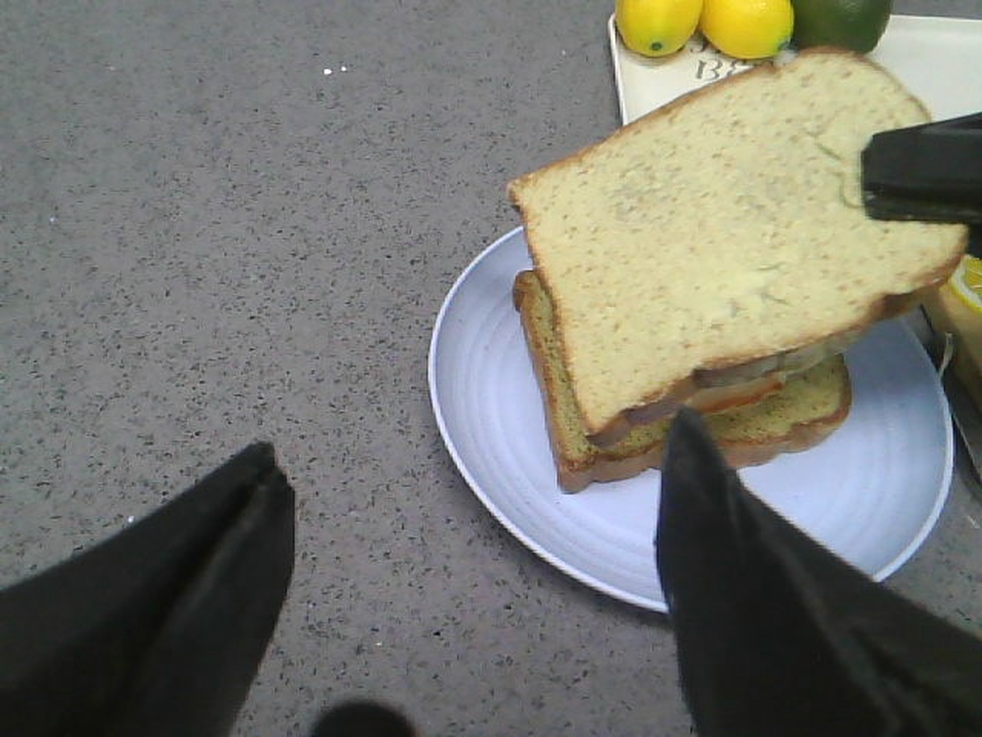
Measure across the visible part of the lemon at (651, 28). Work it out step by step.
Physical span ≈ 5.4 cm
Edge pixels: (617, 28), (694, 28)
Apparent span = 694 − 617 = 77 px
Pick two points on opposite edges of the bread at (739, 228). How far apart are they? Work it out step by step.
Physical span ≈ 11.7 cm
Edge pixels: (689, 96), (794, 370)
Apparent span = √((794 − 689)² + (370 − 96)²) = 293 px
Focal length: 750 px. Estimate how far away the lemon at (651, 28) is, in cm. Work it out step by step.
Depth = focal length × physical span / apparent span = 750 × 5.4 / 77 = 52.6 cm
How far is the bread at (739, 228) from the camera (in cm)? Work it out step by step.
Depth = focal length × physical span / apparent span = 750 × 11.7 / 293 = 29.9 cm
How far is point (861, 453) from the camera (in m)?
0.34
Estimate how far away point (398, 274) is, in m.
0.41
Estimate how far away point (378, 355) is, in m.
0.37
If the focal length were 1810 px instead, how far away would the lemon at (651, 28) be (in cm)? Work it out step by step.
Depth = focal length × physical span / apparent span = 1810 × 5.4 / 77 = 126.9 cm
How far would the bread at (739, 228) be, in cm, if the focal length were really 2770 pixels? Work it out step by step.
Depth = focal length × physical span / apparent span = 2770 × 11.7 / 293 = 110.6 cm
